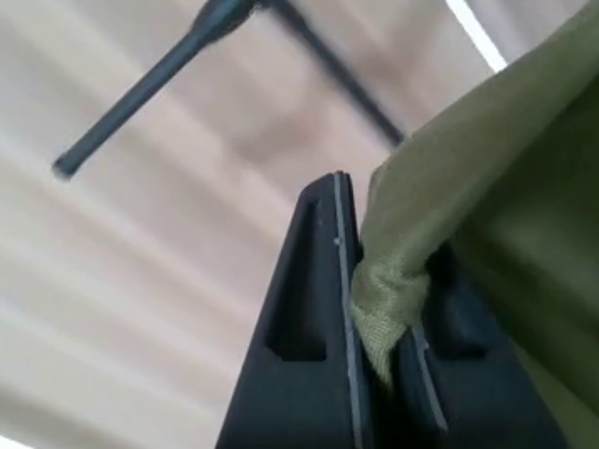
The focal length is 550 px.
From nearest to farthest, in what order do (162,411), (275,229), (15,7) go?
(15,7) → (275,229) → (162,411)

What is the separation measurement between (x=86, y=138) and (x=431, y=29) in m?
0.44

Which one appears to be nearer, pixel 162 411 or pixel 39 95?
pixel 39 95

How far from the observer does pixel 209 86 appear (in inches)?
28.58

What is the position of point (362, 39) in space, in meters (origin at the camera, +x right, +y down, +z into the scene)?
(0.081, -0.240, 0.698)

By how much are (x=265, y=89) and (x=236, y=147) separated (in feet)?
0.33

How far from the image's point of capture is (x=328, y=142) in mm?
783

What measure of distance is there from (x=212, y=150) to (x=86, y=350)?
1.761 ft

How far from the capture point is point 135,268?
936mm

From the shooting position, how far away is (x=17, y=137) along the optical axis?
772 mm

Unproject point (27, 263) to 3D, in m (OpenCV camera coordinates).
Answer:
(-0.455, 0.064, 0.926)

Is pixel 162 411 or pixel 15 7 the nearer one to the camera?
pixel 15 7

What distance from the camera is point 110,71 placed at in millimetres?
703

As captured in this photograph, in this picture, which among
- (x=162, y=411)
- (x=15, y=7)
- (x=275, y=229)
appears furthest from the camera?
(x=162, y=411)

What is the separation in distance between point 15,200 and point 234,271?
14.06 inches

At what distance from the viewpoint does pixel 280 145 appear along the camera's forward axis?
2.579 ft

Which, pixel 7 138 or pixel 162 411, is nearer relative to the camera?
pixel 7 138

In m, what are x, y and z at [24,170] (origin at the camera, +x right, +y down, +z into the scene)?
(-0.402, -0.080, 0.807)

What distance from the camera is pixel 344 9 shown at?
67.4 cm

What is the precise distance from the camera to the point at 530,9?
0.67 metres

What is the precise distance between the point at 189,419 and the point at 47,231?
0.58m

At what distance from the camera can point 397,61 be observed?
2.352 ft

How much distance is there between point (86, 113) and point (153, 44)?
5.75 inches
